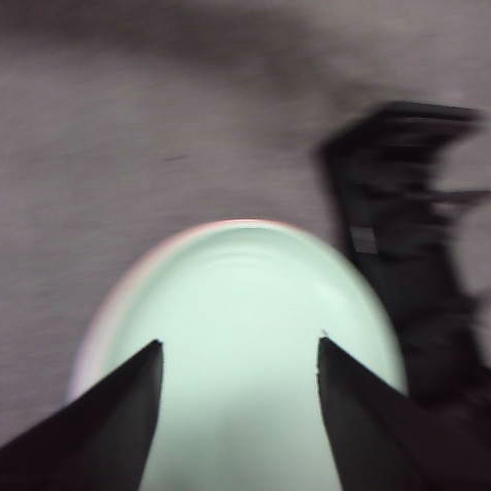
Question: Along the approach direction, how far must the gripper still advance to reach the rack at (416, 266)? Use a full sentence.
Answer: The approach depth from the fingertips to the rack at (416, 266) is about 24.9 centimeters.

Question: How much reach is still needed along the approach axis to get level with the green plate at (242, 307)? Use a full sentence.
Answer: In the gripper's forward direction, the gap from the tips to the green plate at (242, 307) measures 15.5 centimeters.

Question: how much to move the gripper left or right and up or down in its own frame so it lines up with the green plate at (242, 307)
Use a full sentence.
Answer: The alignment correction needed for the green plate at (242, 307) in the gripper's frame is 0.2 centimeters right and 7.2 centimeters down.

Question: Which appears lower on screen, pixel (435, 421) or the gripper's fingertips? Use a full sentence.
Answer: Pixel (435, 421) is lower in the picture.

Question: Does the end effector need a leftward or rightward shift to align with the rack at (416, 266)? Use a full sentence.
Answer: In the photo, the rack at (416, 266) is found to the right of the gripper.

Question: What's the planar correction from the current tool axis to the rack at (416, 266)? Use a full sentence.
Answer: The alignment correction needed for the rack at (416, 266) in the gripper's frame is 14.8 centimeters right and 8.5 centimeters down.

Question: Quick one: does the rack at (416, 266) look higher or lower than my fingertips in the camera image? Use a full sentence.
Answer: In the camera image, the rack at (416, 266) appears higher than the fingertips.

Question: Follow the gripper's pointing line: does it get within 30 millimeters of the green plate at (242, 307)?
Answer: no

